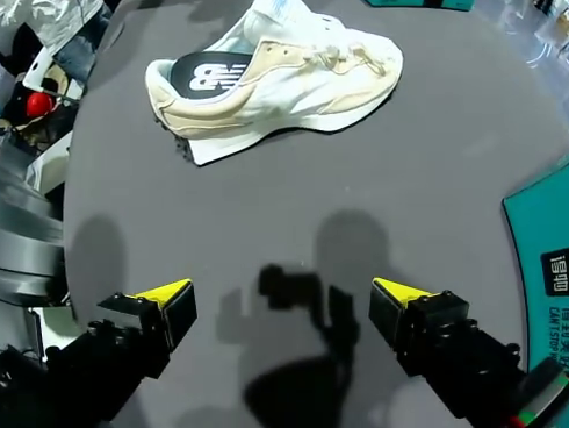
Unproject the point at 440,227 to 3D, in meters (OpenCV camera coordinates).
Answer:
(0.167, 0.017, 0.225)

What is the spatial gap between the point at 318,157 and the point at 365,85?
0.094 meters

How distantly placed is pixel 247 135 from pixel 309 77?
3.54 inches

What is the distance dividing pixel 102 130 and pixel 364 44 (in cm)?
40.1

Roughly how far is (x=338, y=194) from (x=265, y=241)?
87mm

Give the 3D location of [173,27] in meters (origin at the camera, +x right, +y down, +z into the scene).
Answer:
(-0.227, -0.373, 0.354)

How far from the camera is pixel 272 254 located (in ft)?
0.786

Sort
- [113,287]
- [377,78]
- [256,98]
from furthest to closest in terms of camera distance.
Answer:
[113,287] > [377,78] > [256,98]

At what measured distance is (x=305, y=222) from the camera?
0.798 feet

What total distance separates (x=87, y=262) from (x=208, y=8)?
0.515m

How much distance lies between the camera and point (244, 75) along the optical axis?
0.178 m

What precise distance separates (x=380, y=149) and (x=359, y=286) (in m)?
0.148

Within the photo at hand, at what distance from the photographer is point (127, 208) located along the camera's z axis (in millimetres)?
269

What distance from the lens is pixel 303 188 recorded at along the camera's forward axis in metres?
0.251

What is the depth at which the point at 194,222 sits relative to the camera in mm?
255

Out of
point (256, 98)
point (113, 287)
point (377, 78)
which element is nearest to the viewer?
point (256, 98)

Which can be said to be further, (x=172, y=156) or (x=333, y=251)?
(x=172, y=156)

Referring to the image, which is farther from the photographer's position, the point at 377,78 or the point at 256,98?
the point at 377,78

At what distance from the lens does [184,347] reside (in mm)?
225

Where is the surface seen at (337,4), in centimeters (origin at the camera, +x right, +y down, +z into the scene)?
(9.9, -38.2, 32.2)

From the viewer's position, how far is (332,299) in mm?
224

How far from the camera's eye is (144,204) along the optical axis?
267mm

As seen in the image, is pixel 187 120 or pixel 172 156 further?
pixel 172 156
